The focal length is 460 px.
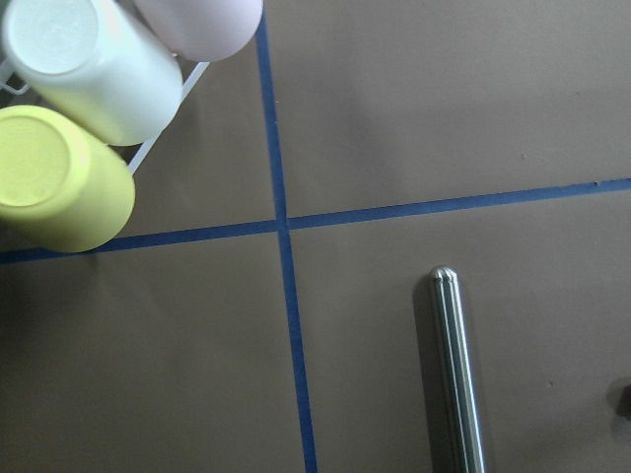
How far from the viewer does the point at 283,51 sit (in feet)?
1.236

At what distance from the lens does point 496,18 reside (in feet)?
1.256

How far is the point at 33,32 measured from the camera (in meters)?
0.217

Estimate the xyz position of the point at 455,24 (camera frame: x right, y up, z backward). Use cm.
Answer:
(11.6, 17.9, -38.2)

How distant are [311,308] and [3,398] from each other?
0.840 ft

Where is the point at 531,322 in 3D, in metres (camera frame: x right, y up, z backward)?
(0.179, -0.069, -0.380)

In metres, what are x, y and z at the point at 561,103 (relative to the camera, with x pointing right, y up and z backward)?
(0.206, 0.114, -0.383)

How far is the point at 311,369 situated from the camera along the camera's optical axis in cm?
37.3

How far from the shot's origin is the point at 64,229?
0.243 metres

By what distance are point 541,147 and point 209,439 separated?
0.364 metres

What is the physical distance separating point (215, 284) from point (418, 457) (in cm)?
21.8

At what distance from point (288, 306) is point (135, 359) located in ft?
0.425

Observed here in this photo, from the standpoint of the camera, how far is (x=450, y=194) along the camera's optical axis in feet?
1.244

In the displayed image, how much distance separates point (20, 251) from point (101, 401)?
137 mm

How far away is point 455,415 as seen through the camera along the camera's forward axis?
0.365 meters

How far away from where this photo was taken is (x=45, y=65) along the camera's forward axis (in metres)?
0.218

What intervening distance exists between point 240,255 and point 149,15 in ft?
0.600

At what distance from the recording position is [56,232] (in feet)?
0.794
